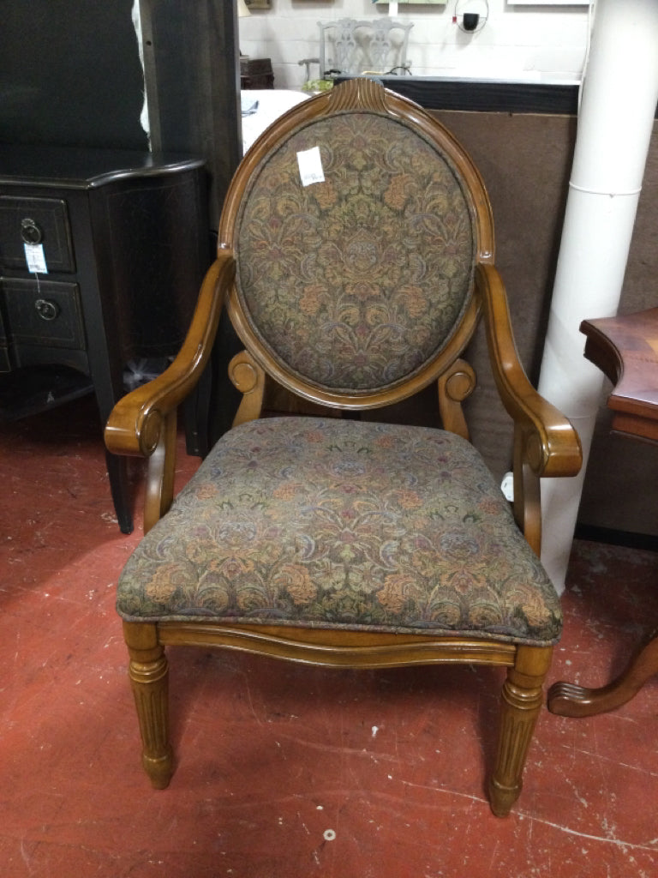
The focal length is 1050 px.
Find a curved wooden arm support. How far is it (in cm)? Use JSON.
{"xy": [519, 394], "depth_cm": 163.4}
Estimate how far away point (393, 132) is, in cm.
185.5
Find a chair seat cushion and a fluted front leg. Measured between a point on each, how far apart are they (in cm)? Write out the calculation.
Chair seat cushion: pixel (342, 537), depth ≈ 154.7 cm
Fluted front leg: pixel (150, 700), depth ≈ 161.7 cm
Difference in the image plane ≈ 39.3 cm
Depth difference = 161.7 − 154.7 = 7.0 cm
Distance = √(difference in the image plane² + depth difference²) = √(39.3² + 7.0²) = 39.9 cm
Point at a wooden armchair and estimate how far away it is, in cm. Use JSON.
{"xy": [348, 479], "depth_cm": 168.9}
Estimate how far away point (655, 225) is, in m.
2.020
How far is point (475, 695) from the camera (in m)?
1.922
